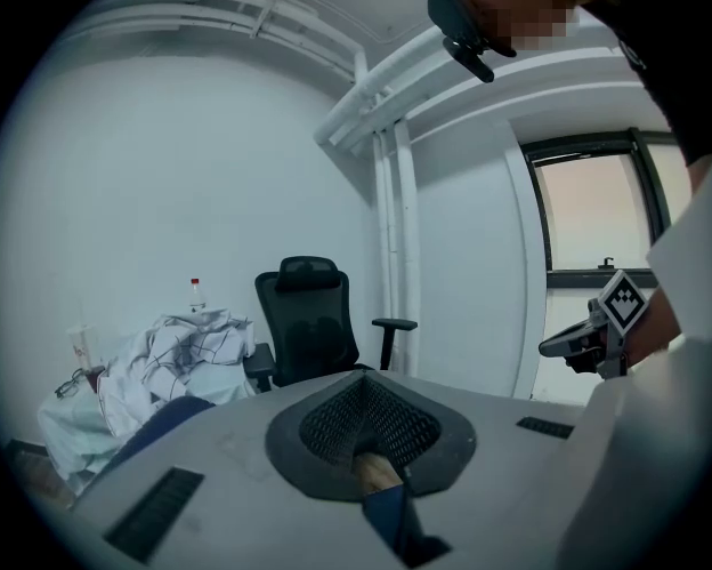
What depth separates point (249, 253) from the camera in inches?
31.42

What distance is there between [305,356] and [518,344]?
109.2 cm

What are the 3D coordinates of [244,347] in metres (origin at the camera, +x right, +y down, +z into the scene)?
(-0.306, 0.171, 0.413)

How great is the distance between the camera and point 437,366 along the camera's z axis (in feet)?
3.33

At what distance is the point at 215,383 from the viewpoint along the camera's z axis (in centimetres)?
28.5

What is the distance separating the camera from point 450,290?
3.100ft

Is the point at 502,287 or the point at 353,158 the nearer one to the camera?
the point at 502,287

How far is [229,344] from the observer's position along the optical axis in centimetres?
38.4

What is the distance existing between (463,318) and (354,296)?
2.420 ft

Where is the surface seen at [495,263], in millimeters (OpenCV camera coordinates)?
(720, -115, 741)

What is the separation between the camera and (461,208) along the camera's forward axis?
2.800ft

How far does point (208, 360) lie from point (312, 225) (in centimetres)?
89.6

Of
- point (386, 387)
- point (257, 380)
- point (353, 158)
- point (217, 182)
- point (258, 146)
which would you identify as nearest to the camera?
point (386, 387)

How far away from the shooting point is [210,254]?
0.68 meters

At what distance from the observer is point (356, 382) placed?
0.09 metres

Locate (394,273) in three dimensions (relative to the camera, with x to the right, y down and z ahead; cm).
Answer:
(22.2, -6.7, 98.8)

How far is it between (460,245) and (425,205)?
360 mm

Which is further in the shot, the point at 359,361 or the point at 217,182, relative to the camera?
the point at 359,361

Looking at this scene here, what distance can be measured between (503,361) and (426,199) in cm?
107.5

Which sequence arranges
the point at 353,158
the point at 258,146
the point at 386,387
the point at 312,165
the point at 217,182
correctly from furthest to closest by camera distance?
the point at 353,158
the point at 312,165
the point at 258,146
the point at 217,182
the point at 386,387

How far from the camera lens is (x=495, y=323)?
74.6 centimetres

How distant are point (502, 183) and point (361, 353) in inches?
56.45
